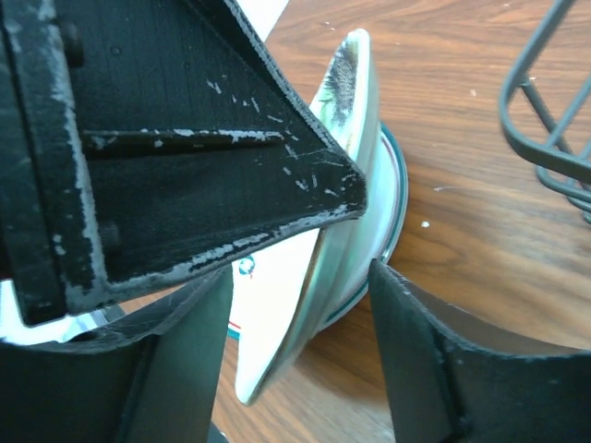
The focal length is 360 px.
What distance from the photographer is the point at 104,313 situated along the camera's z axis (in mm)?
421

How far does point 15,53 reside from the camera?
0.042 metres

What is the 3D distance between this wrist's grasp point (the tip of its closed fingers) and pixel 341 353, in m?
0.106

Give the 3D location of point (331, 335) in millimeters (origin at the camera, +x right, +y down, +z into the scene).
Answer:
(19, 72, 240)

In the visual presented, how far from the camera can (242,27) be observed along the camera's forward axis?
71 millimetres

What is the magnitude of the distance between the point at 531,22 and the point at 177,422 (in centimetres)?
31.2

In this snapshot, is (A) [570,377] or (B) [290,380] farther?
(B) [290,380]

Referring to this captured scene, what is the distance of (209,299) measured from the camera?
11.1cm

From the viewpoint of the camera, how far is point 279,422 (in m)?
0.237

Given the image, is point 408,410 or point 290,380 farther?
point 290,380

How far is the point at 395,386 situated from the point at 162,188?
0.084 meters

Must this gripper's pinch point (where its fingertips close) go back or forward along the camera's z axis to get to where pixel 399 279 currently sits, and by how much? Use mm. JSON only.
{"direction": "back", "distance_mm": 27}

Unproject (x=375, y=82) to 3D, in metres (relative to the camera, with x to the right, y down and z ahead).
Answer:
(0.026, -0.052, 0.129)

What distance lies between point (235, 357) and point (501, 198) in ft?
0.713

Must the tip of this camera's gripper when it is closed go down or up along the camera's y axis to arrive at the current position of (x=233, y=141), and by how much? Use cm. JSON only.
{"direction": "up", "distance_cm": 3.6}

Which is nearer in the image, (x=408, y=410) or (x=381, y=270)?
(x=408, y=410)

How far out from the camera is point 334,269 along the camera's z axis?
12.9 cm

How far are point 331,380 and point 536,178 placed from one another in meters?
0.171

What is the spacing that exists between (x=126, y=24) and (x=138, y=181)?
27mm

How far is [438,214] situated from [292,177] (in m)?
0.168

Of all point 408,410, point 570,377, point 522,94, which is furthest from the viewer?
point 522,94

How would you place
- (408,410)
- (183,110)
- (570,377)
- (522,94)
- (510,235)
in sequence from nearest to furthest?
1. (570,377)
2. (183,110)
3. (408,410)
4. (510,235)
5. (522,94)

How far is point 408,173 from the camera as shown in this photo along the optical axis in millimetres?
256

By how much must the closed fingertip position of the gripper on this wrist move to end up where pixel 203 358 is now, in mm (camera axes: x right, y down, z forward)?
(-27, 20, -45)

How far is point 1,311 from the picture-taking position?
1.260ft

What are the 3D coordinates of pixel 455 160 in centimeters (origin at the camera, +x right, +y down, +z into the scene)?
(10.1, -4.5, 24.0)

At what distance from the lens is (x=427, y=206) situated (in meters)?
0.238
